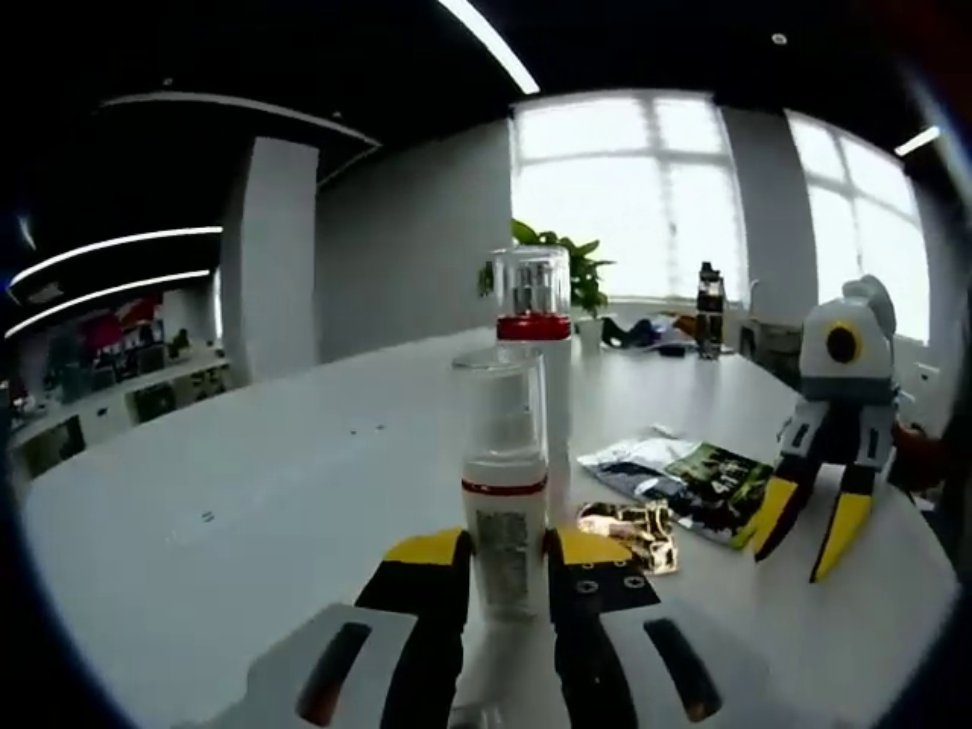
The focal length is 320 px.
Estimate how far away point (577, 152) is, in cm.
194.2
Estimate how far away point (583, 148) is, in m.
1.912
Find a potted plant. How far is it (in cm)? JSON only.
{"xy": [586, 280], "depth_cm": 84.3}
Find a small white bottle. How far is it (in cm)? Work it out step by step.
Position in the image: (504, 456)
Opposite edges: (462, 486), (545, 480)
Apparent size = sqrt((545 - 462)**2 + (486 - 480)**2) = 83 px
True size ~ 2.6 cm
Depth = focal length * true size / apparent size = 320 * 2.6 / 83 = 10.0 cm
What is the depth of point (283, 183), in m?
1.802
